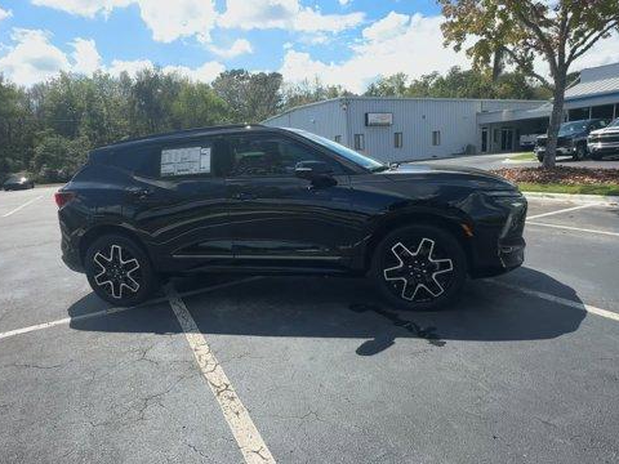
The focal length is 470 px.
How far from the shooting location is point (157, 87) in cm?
6863

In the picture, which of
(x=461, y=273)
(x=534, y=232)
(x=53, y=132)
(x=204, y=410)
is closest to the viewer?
(x=204, y=410)

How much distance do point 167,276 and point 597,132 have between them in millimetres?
19366

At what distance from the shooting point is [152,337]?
4.28 metres

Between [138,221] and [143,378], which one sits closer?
[143,378]

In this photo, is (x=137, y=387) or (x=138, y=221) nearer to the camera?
(x=137, y=387)

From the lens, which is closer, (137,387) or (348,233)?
(137,387)

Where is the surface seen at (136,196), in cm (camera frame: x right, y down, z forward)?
(-181, -37, 487)

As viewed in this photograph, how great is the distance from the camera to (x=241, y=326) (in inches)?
172

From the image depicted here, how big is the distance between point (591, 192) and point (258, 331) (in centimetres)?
1003

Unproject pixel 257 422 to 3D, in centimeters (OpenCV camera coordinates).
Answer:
(-32, 117, 288)

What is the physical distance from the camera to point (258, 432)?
109 inches

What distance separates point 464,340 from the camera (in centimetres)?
375

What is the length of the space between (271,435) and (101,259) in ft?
10.6

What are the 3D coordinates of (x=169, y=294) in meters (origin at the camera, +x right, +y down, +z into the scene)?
(-1.64, 0.73, 5.47)

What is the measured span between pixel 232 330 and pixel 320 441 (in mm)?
1832

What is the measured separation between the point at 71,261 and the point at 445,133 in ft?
125

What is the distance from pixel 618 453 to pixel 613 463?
0.10 meters

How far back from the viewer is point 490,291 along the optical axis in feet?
15.8

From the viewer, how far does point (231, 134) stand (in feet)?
15.5

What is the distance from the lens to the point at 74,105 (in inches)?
2514

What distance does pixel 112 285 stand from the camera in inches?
201

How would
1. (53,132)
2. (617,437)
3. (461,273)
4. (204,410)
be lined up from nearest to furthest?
1. (617,437)
2. (204,410)
3. (461,273)
4. (53,132)
